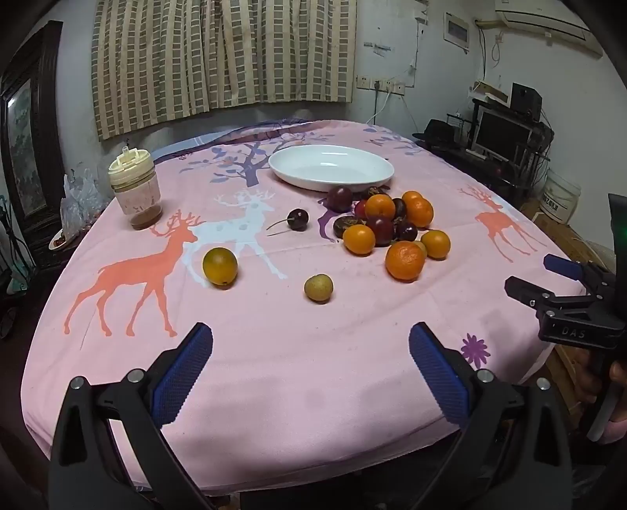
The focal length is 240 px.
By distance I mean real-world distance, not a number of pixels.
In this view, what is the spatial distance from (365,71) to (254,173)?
1188 millimetres

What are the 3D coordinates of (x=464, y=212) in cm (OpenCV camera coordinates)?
(28.9, -8.5, 38.0)

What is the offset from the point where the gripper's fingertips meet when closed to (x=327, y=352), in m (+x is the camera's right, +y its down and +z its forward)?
(0.014, 0.040, 0.052)

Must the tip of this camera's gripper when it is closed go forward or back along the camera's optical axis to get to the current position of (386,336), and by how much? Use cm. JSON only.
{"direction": "forward", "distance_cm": 5.9}

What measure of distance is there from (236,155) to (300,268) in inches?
18.33

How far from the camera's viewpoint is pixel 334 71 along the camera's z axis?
976mm

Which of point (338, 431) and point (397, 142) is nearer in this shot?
point (338, 431)

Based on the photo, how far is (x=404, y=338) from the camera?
0.187 meters

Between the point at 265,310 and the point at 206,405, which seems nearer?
the point at 206,405

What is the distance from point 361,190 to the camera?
0.394m

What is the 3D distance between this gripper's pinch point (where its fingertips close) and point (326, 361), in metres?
0.066

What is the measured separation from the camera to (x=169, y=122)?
39.32 inches

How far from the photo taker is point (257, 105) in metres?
1.099

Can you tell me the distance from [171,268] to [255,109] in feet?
3.884

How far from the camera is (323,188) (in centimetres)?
38.4

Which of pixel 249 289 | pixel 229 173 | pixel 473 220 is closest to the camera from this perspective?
pixel 249 289

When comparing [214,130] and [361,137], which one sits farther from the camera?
[214,130]

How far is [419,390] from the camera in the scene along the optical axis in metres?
0.150

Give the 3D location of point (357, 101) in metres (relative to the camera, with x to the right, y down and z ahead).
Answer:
(0.285, -0.935, 1.204)

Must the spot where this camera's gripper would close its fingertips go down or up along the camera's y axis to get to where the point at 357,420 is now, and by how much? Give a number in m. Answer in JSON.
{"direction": "down", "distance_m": 0.078}

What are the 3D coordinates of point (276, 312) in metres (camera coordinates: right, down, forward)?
(-0.032, 0.052, 0.224)

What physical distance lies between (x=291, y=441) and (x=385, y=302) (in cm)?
15.9

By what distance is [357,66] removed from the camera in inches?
41.64

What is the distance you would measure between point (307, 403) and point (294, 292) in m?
0.118

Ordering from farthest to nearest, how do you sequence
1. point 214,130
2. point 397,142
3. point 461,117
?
point 461,117 → point 214,130 → point 397,142

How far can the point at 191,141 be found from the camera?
2.044 feet

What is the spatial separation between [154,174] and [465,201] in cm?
58.5
